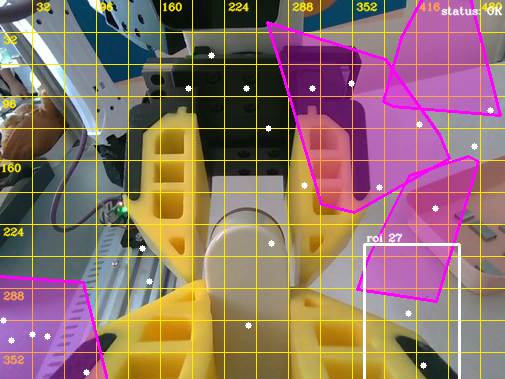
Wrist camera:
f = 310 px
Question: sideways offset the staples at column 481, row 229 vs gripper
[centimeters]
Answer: Right 25.9 centimeters

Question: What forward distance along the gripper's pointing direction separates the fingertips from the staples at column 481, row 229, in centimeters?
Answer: 22.5 centimeters

